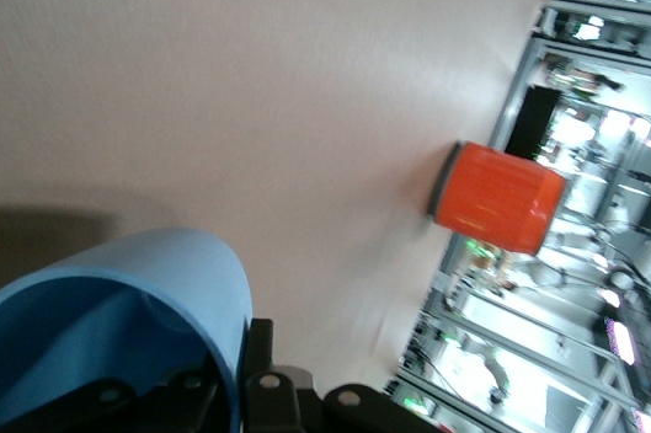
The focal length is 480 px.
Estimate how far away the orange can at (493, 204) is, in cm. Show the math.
True size ≈ 16.4 cm
Edges: (482, 238), (511, 155)
Size in pixels = sqrt((511 - 482)^2 + (238 - 155)^2) = 88 px
Depth = focal length * true size / size in pixels = 480 * 16.4 / 88 = 89.5 cm
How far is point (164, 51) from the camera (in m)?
0.215
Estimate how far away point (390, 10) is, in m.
0.422
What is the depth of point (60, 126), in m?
0.184
